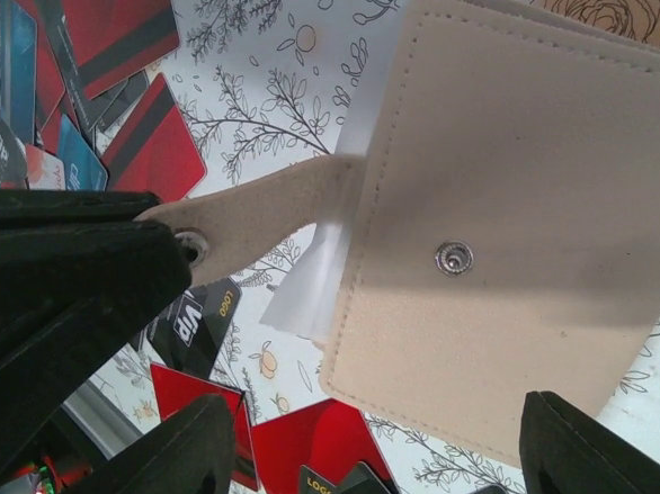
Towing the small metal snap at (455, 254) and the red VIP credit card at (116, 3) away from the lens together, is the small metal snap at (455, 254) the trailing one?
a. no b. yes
b. yes
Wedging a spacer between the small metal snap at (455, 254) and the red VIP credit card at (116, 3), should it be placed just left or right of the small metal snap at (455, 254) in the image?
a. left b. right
a. left
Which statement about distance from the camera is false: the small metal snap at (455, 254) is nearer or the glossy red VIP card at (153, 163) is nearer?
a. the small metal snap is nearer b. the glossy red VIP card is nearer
b. the glossy red VIP card is nearer
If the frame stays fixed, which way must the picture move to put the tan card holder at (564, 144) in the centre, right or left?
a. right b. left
b. left
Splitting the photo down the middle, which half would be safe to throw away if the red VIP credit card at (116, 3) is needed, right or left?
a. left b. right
b. right
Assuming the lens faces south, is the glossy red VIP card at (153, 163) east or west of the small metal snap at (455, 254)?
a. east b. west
a. east
